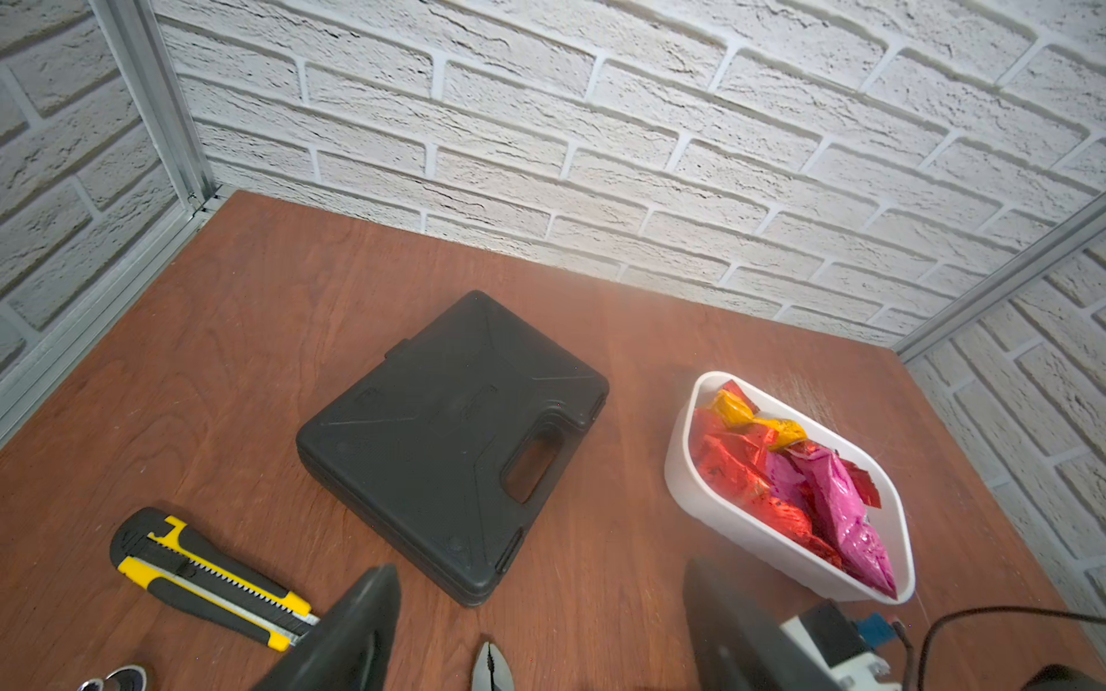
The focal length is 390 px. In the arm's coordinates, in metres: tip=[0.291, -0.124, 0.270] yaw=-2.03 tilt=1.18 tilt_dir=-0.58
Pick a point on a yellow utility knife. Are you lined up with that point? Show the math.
Yellow utility knife: pixel (209, 577)
Spot straight below the gripper: (448, 661)
Gap right in the picture ≈ -0.174 m
Gap up in the picture ≈ 0.042 m
Picture right, in the arm's axes = (cos(yaw), sin(yaw)) = (cos(-2.03), sin(-2.03)) = (-0.443, -0.896)
Picture up, in the arm's axes = (-sin(yaw), cos(yaw)) = (0.896, -0.443)
Move = gap right · picture right + gap up · picture up = -0.174 · (-0.443, -0.896) + 0.042 · (0.896, -0.443) = (0.115, 0.137) m
Goal = tip + move = (0.291, -0.124) + (0.115, 0.137) = (0.406, 0.013) m
Distance to move = √(0.115² + 0.137²) = 0.179 m
Lined up (within 0.02 m)? 0.179 ≥ 0.02, so no
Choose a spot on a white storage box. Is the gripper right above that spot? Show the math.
White storage box: pixel (681, 455)
Spot straight below the gripper: (448, 661)
Gap right in the picture ≈ 0.202 m
Gap up in the picture ≈ 0.155 m
Picture right, in the arm's axes = (cos(yaw), sin(yaw)) = (cos(-2.03), sin(-2.03)) = (-0.443, -0.896)
Picture up, in the arm's axes = (-sin(yaw), cos(yaw)) = (0.896, -0.443)
Move = gap right · picture right + gap up · picture up = 0.202 · (-0.443, -0.896) + 0.155 · (0.896, -0.443) = (0.049, -0.250) m
Goal = tip + move = (0.291, -0.124) + (0.049, -0.250) = (0.340, -0.374) m
Distance to move = √(0.049² + (-0.250)²) = 0.255 m
Lined up (within 0.02 m)? 0.255 ≥ 0.02, so no
